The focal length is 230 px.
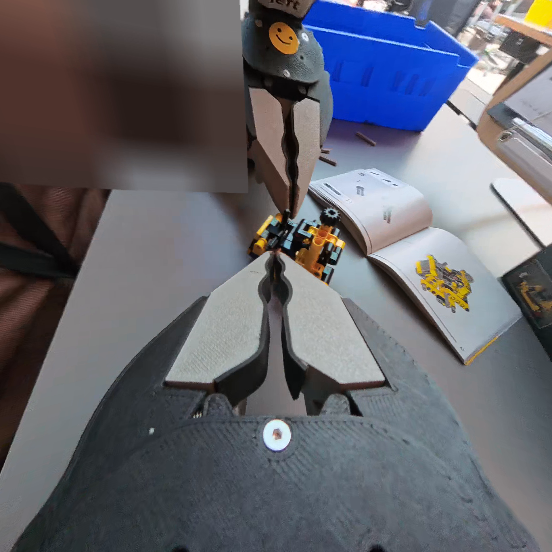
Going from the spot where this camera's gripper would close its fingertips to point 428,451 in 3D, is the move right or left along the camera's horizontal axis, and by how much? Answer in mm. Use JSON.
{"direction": "right", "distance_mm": 34}

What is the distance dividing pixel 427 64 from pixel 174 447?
481 millimetres

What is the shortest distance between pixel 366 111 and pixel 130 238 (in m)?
0.400

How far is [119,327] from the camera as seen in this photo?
0.544 ft

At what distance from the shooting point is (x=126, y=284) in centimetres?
18.4

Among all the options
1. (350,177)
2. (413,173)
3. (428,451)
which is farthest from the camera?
(413,173)

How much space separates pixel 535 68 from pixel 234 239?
1.267 feet

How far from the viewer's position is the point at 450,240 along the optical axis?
243mm

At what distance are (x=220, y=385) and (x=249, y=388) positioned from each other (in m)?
0.012

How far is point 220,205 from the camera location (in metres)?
0.246

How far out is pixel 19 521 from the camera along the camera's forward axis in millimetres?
111

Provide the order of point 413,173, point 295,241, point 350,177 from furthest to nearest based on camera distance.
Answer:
point 413,173, point 350,177, point 295,241

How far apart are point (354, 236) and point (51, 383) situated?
26.0 cm

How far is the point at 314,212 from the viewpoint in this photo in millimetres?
259

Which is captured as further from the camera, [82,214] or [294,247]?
[82,214]

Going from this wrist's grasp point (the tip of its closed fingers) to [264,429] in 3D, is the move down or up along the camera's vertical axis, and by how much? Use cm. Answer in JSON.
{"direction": "down", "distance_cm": 4.8}

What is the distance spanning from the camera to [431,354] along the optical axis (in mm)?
184

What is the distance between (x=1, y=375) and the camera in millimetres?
147

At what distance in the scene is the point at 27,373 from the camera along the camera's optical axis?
151mm

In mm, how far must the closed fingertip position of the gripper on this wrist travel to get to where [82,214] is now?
189

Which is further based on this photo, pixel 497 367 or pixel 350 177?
pixel 350 177

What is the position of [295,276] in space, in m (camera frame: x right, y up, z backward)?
(0.009, 0.000, -0.110)

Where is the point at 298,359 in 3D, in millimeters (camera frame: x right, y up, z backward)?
(7, -25, -71)

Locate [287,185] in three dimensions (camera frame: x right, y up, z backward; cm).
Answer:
(0.9, 7.1, -18.2)

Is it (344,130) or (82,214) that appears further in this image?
(344,130)

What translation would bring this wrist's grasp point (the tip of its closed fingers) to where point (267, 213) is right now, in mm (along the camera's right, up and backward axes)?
(-9, 53, -96)
